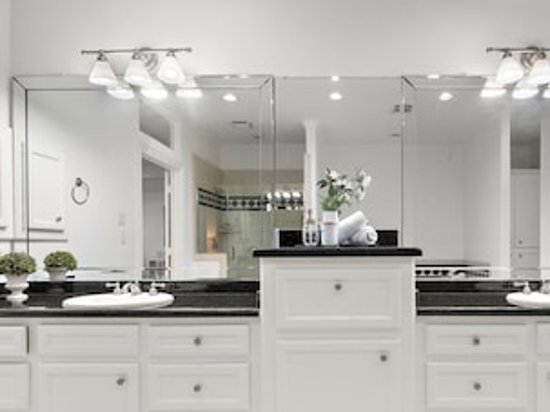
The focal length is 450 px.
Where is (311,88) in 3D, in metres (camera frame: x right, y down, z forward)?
(0.24, -0.67, 2.68)

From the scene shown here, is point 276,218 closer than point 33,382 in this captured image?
No

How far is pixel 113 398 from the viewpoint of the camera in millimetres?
2134

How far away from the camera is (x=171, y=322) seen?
2.12m

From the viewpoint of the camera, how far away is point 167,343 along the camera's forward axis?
211cm

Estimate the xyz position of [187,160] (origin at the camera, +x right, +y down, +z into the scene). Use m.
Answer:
(-0.48, -0.25, 2.84)

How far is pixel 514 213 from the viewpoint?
8.03 ft

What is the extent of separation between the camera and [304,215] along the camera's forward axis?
2.65 metres

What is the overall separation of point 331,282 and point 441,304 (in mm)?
675

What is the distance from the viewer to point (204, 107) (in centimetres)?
283

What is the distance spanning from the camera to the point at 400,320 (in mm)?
1879

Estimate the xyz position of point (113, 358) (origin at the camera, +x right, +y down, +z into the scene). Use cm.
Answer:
(-71, 71, 215)

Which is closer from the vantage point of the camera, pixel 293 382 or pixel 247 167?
pixel 293 382

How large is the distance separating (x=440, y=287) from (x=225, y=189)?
1.38 meters

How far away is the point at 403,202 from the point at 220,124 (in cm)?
118

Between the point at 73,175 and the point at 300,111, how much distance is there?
1.41m

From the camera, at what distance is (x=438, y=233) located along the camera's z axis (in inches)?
98.2

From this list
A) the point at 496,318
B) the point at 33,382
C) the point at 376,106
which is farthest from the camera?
the point at 376,106

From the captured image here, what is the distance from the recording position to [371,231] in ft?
7.06

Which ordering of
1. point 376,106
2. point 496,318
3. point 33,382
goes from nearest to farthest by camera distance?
1. point 496,318
2. point 33,382
3. point 376,106

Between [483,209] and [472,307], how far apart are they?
31.0 inches

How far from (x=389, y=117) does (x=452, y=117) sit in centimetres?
38

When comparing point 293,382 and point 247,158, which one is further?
point 247,158
